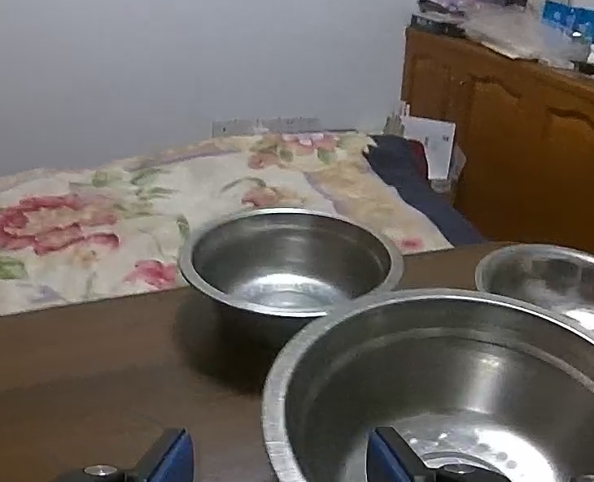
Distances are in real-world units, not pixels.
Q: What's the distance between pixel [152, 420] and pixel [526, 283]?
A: Measured in 3D, the distance from pixel [152, 420] to pixel [526, 283] is 0.24 m.
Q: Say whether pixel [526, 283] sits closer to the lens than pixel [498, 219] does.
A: yes
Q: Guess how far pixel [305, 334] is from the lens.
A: The picture puts pixel [305, 334] at a depth of 0.25 m.
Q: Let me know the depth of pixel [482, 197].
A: Pixel [482, 197] is at a depth of 1.90 m.
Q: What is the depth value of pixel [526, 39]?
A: Measured from the camera, pixel [526, 39] is 1.68 m away.
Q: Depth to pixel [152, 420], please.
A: Relative to the camera, pixel [152, 420] sits at a depth of 0.28 m.
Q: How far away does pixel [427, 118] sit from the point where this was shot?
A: The distance between the camera and pixel [427, 118] comes out to 2.15 m.
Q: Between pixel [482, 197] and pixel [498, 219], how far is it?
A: distance from pixel [498, 219] to pixel [482, 197] is roughly 0.10 m
